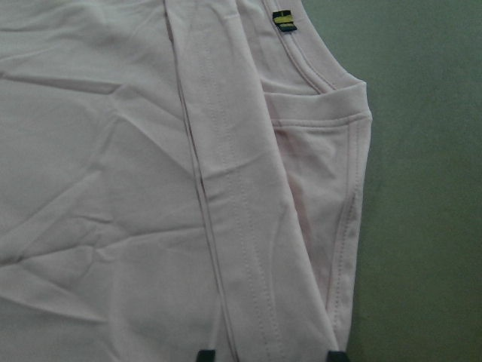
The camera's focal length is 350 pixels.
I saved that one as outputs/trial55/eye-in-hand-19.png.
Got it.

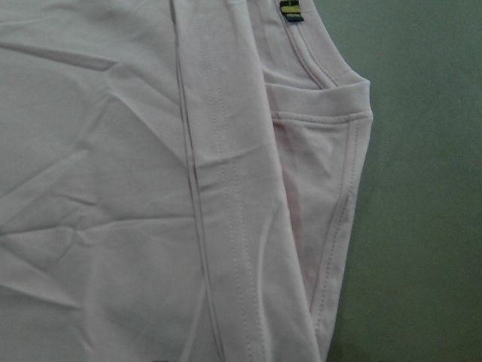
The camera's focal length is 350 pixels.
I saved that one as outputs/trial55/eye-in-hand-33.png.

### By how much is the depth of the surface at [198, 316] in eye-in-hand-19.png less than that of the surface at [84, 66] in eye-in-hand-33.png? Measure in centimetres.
3 cm.

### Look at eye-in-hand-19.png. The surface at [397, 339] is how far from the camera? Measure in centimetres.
~16 cm.

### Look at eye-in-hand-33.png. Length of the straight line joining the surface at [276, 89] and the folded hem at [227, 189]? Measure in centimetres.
~6 cm.

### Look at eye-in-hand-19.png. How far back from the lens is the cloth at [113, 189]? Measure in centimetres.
~18 cm.

